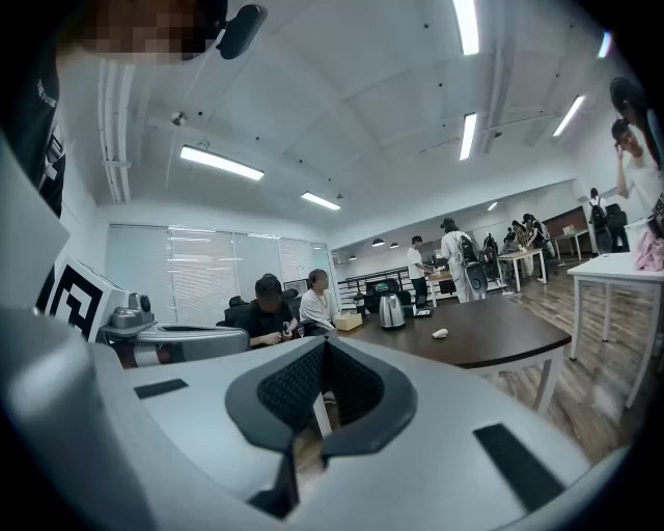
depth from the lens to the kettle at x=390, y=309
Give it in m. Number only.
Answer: 0.89
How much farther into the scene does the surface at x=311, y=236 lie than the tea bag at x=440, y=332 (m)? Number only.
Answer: 4.27
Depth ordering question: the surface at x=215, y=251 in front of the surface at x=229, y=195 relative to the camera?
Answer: Yes.
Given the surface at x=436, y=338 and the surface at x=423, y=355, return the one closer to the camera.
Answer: surface at x=423, y=355
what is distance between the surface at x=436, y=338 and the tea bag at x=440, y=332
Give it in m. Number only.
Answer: 0.03
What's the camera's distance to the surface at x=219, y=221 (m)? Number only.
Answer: 2.76
